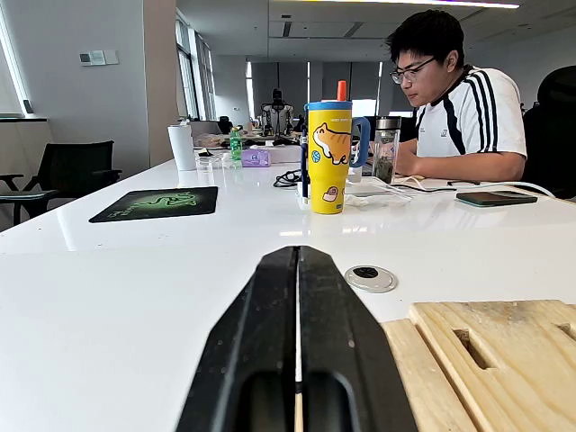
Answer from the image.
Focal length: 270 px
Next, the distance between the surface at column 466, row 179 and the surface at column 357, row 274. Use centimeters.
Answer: 67.0 centimeters
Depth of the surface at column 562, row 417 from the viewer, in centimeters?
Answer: 13.2 centimeters
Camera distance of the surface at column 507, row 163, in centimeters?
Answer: 74.9 centimeters
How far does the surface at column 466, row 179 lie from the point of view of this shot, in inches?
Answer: 31.0 inches
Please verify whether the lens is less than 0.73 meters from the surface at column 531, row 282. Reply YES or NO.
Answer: YES
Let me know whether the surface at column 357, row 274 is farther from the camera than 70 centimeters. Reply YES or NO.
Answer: NO
